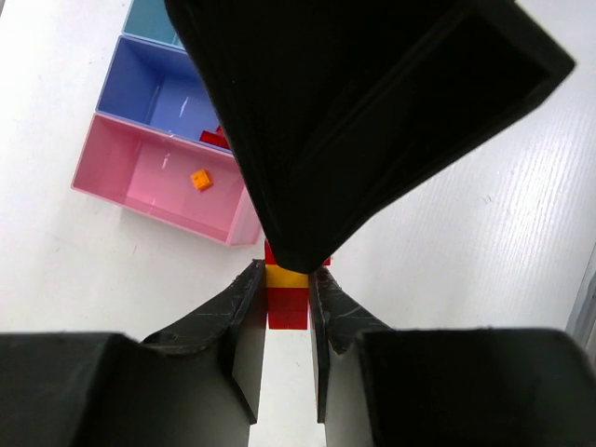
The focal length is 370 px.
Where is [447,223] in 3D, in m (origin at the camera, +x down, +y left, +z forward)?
(-0.005, -0.137, 0.340)

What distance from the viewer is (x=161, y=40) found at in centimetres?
37.6

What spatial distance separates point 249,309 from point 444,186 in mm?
295

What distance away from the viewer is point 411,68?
66 mm

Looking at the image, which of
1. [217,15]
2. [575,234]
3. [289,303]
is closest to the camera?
[217,15]

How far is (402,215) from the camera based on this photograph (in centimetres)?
34.7

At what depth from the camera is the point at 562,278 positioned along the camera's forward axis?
12.60 inches

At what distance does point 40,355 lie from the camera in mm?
33

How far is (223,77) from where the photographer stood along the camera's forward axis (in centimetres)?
6.4

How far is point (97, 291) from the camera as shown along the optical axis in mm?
405

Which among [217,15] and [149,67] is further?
[149,67]

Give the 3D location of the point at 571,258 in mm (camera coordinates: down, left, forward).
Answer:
(26, -240, 320)

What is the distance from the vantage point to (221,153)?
1.013 ft

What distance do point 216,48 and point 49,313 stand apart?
466mm

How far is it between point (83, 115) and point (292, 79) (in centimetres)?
44.0

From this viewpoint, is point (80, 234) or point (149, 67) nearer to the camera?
point (149, 67)

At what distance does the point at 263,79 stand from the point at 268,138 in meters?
0.012
